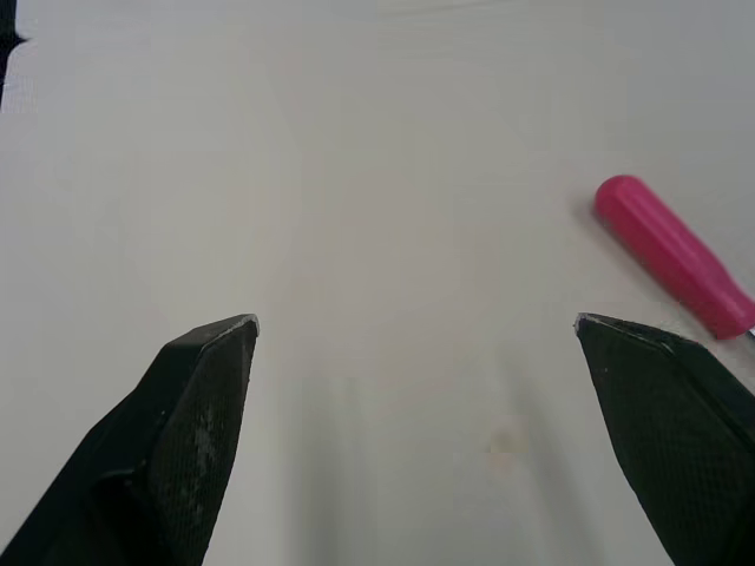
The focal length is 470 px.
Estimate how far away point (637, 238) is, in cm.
20.7
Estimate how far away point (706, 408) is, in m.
0.062
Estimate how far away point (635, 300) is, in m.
0.205
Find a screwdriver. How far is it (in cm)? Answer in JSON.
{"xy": [673, 255], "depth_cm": 20.0}
